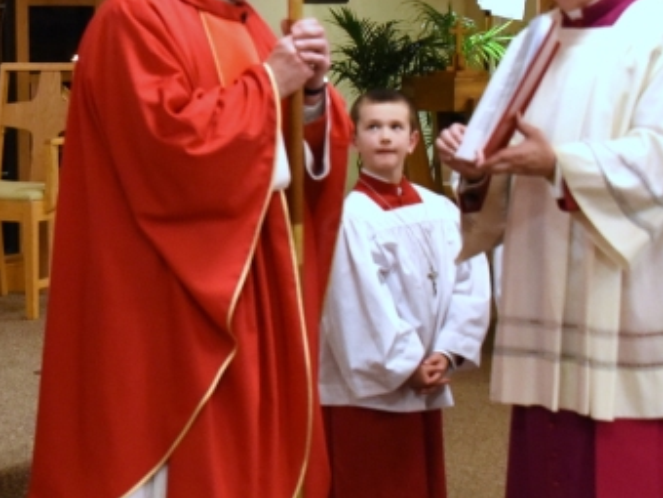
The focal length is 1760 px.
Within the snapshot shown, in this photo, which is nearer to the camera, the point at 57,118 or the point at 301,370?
the point at 301,370

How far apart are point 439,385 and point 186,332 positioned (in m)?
1.06

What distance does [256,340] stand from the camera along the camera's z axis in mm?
3596

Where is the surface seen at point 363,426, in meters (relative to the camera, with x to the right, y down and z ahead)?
(0.08, 0.44, 4.43)

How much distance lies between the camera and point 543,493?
395 centimetres

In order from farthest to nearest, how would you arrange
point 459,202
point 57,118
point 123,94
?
point 57,118 > point 459,202 > point 123,94

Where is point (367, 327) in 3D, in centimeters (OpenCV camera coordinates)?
(9, 19, 434)

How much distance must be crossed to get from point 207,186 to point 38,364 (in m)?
2.61

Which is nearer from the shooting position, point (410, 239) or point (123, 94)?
point (123, 94)

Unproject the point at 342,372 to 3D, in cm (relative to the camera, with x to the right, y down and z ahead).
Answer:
(3, 30, 439)

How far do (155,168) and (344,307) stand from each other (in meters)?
1.00

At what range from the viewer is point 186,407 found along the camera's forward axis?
138 inches

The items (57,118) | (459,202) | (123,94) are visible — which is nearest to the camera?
(123,94)

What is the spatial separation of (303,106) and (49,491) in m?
0.96

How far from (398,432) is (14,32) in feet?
15.9

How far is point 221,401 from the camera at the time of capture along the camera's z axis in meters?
3.56

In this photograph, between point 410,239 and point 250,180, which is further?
point 410,239

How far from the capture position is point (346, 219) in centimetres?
446

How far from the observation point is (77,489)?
357 centimetres

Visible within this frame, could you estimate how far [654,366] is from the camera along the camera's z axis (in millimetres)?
3798

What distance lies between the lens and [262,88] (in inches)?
139

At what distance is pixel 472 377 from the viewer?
293 inches

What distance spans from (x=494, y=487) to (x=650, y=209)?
216cm
